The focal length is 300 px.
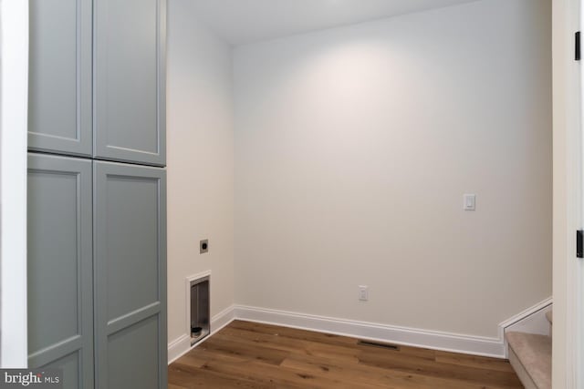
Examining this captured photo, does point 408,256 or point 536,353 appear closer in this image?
point 536,353

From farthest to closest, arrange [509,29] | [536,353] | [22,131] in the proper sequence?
[509,29], [536,353], [22,131]

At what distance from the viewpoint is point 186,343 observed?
7.77 ft

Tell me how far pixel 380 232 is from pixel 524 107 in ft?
4.60

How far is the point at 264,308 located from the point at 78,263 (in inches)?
82.2

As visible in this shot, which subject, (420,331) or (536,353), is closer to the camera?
(536,353)

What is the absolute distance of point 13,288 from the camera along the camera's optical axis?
0.83m

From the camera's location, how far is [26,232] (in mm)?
928

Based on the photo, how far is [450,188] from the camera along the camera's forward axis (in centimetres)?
239

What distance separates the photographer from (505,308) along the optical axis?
227cm

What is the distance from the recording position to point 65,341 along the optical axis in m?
1.06

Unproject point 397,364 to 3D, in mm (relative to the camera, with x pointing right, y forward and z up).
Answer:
(754, 2176, -1221)

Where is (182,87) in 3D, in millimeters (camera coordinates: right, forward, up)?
(-858, 2373, 841)

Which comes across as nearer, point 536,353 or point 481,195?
point 536,353

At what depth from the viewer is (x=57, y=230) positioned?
104 cm

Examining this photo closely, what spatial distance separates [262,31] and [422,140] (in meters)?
1.72

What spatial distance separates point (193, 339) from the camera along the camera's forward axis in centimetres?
248

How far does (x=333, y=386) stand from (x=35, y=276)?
174cm

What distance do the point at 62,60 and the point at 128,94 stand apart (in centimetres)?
28

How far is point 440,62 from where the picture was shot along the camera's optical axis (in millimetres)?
2416

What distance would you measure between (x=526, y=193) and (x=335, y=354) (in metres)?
1.86

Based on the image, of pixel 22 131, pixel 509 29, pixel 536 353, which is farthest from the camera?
pixel 509 29

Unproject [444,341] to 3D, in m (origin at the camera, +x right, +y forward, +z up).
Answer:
(1.20, 2.39, -1.16)
